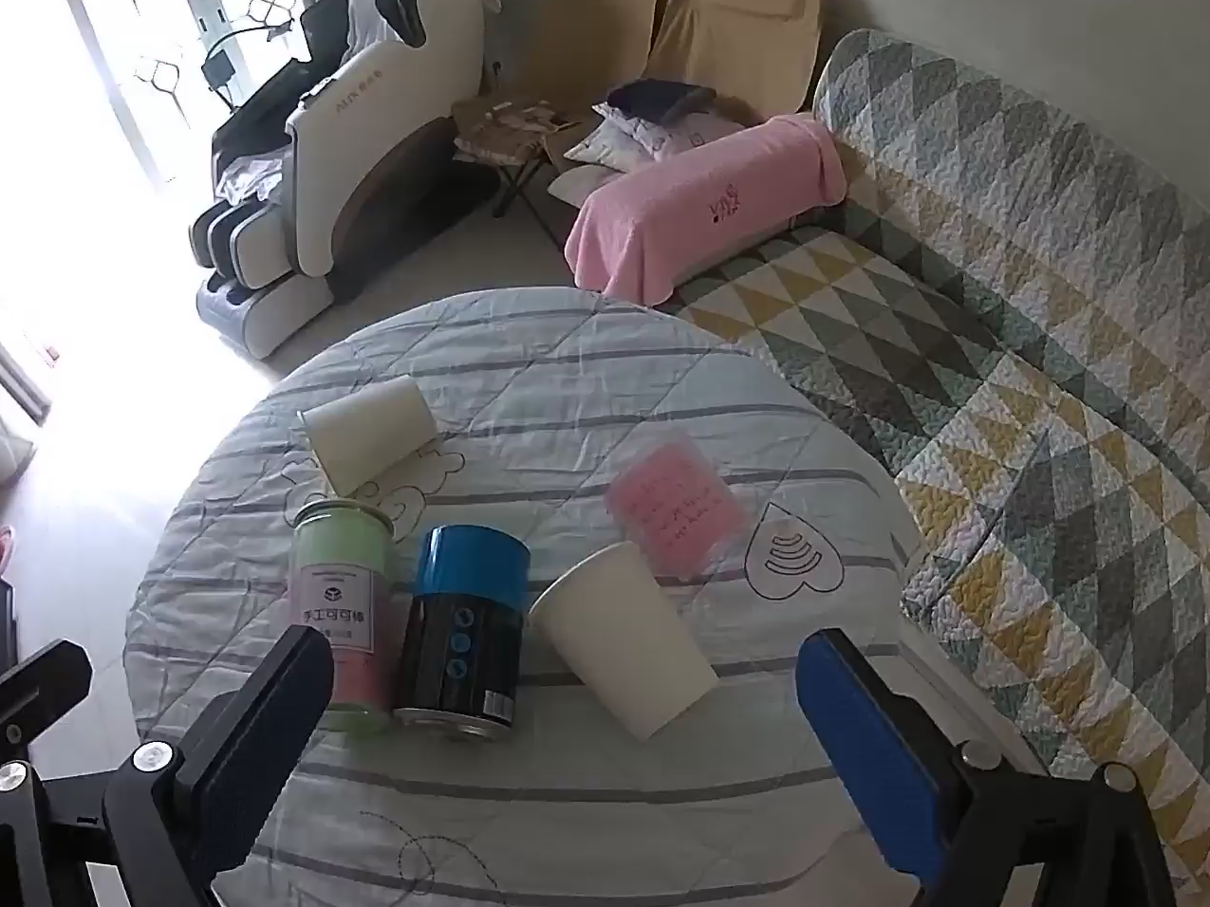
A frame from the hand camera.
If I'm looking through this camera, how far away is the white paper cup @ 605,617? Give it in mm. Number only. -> 284
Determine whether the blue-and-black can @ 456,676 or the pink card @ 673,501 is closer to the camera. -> blue-and-black can
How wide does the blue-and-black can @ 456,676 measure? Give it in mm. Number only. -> 61
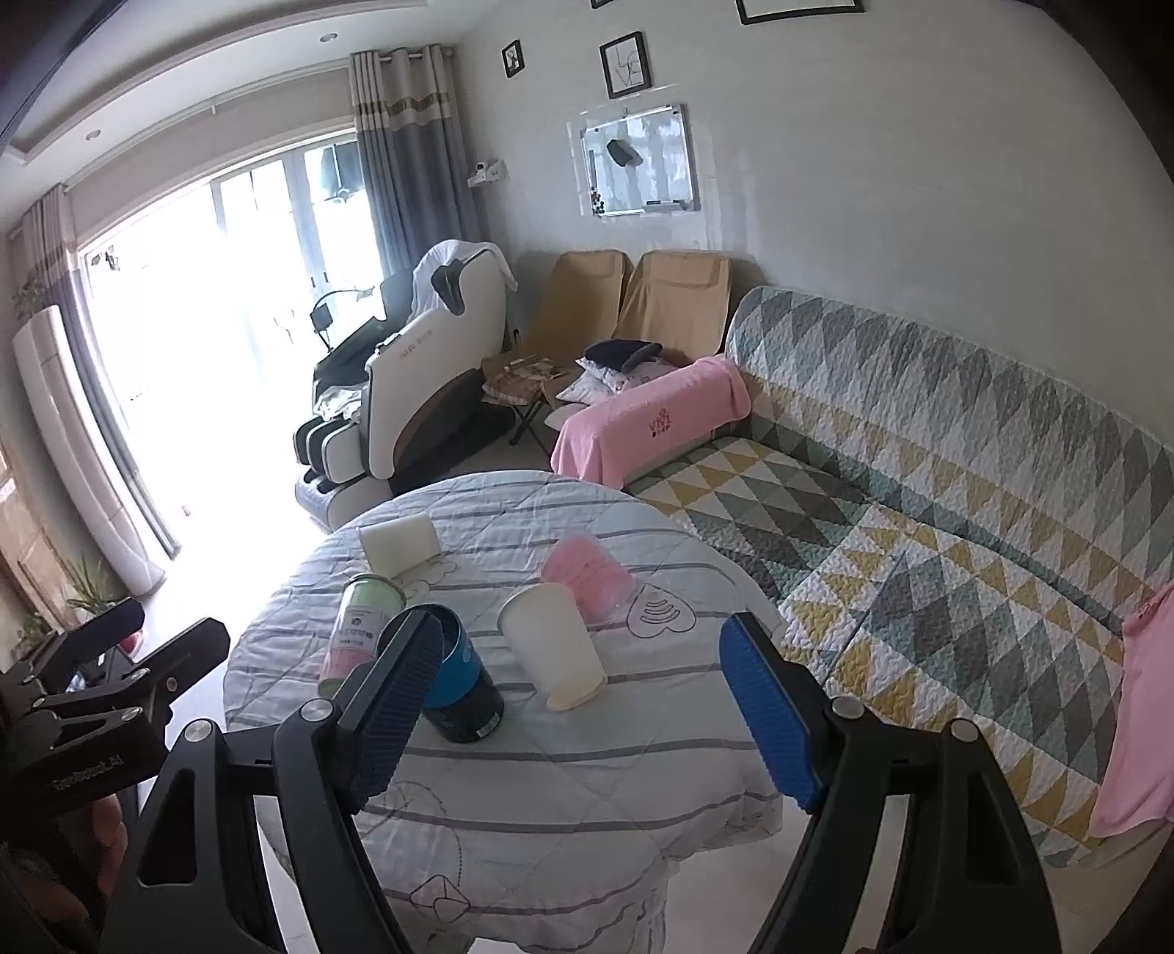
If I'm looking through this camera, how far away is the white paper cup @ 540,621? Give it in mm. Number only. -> 351
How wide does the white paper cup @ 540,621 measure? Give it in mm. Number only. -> 60
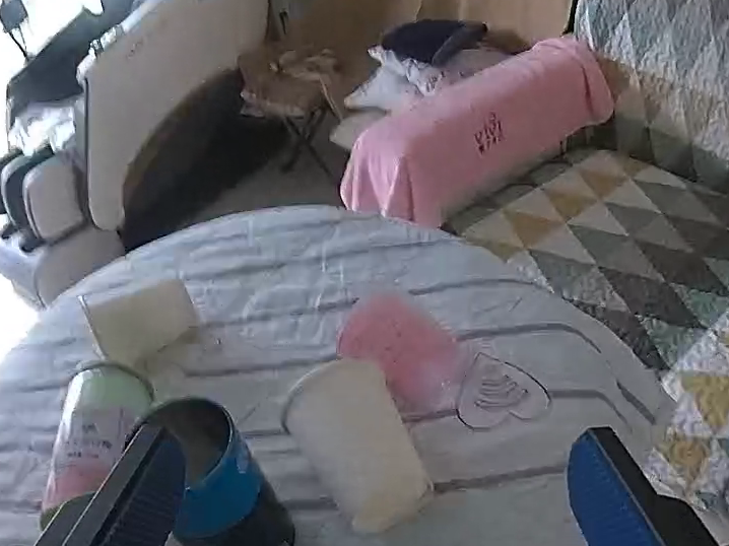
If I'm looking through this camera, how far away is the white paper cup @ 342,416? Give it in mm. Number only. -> 359
